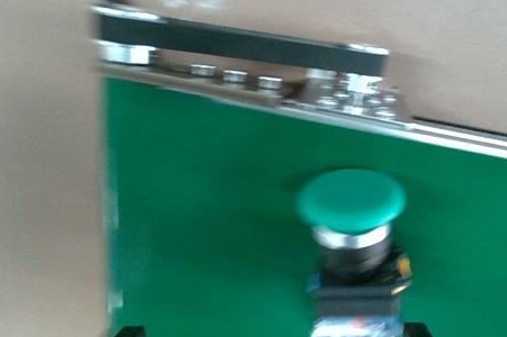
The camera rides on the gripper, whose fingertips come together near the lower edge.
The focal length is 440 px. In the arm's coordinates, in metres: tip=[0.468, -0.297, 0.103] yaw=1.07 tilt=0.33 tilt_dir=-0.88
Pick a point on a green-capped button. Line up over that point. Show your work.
Green-capped button: pixel (350, 201)
Spot straight below the gripper: (293, 269)
Gap right in the image ≈ 0.026 m
Gap up in the image ≈ 0.040 m
Image right, in the arm's axes = (cos(yaw), sin(yaw)) = (cos(1.07), sin(1.07)) = (0.480, 0.877)
Image up, in the arm's axes = (-sin(yaw), cos(yaw)) = (-0.877, 0.480)
Move = gap right × image right + gap up × image up = 0.026 × (0.480, 0.877) + 0.040 × (-0.877, 0.480) = (-0.023, 0.042) m
New position = tip + move = (0.468, -0.297) + (-0.023, 0.042) = (0.445, -0.255) m
Length of the move = √((-0.023)² + 0.042²) = 0.048 m
Lined up before the move (within 0.02 m)? 0.048 ≥ 0.02, so no
